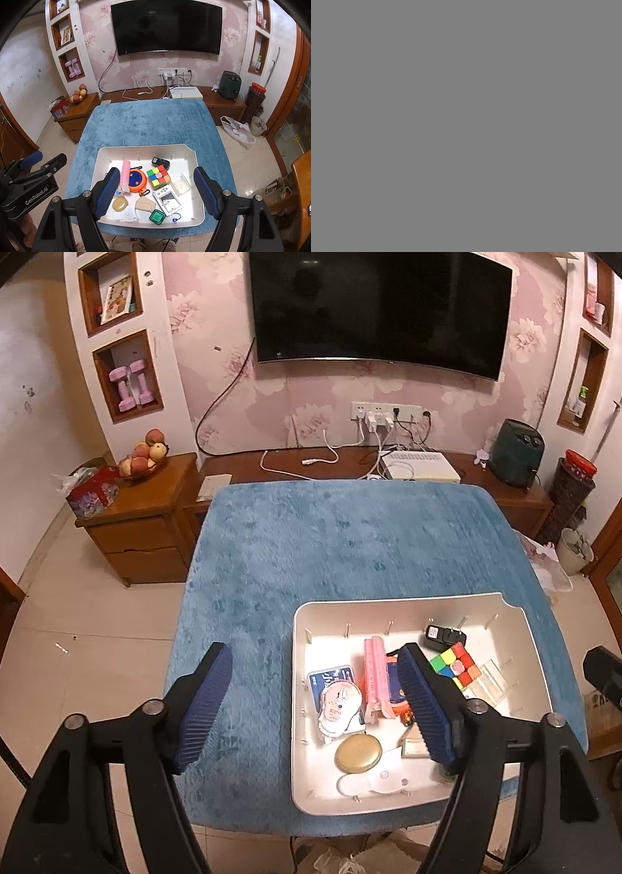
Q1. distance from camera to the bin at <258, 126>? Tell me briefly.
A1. It's about 1.189 m away.

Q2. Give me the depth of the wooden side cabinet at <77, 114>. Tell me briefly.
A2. I'd estimate 0.959 m.

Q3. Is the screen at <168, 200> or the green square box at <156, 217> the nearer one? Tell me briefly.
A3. It looks like the green square box is nearer.

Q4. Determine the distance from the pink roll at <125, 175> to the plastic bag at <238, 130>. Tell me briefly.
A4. About 1.429 m.

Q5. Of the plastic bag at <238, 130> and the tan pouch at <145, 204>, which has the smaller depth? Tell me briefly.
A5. That's the tan pouch.

